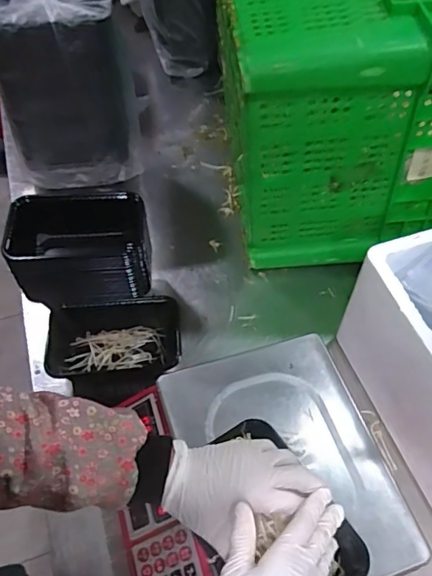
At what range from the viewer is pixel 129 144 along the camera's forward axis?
92.5 centimetres

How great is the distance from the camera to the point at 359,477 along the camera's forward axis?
541 millimetres

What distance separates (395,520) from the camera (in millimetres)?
509

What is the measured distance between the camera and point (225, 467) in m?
0.444

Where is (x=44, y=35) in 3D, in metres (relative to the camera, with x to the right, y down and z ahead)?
(-0.231, -0.340, 0.731)

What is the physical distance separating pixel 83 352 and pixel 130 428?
1.089 feet

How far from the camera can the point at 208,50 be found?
3.780ft

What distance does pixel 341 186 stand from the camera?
0.742 metres

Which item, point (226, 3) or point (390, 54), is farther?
point (226, 3)

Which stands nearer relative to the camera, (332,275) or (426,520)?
(426,520)

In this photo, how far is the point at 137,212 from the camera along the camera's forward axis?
74.6cm

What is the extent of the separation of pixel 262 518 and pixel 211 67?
1.037 metres

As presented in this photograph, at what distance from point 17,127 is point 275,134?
0.428 m

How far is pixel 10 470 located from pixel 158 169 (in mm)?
720

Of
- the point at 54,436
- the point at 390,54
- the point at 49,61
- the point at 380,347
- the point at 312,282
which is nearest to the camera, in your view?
the point at 54,436

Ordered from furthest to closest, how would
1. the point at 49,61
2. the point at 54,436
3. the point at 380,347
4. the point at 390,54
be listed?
the point at 49,61
the point at 380,347
the point at 390,54
the point at 54,436

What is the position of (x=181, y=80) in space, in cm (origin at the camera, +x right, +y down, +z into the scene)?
(-7.4, -47.4, 121.9)

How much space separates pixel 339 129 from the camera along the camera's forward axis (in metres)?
0.665

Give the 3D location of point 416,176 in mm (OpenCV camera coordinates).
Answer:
(292, -157, 728)

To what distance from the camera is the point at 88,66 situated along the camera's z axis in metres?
0.772

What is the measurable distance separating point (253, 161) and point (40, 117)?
358mm

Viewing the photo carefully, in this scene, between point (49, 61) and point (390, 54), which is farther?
point (49, 61)

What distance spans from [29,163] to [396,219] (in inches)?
24.30
